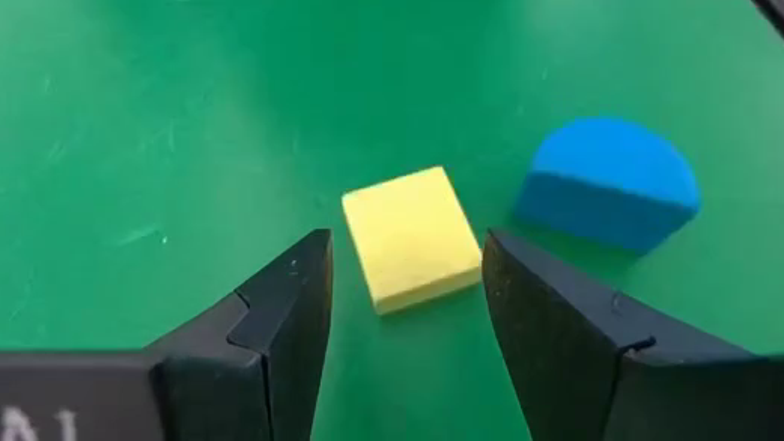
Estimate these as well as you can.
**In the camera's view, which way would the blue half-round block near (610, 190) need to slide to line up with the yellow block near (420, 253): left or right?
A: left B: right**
A

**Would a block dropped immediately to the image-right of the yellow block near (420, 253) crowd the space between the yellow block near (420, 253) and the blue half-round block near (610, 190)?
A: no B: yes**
B

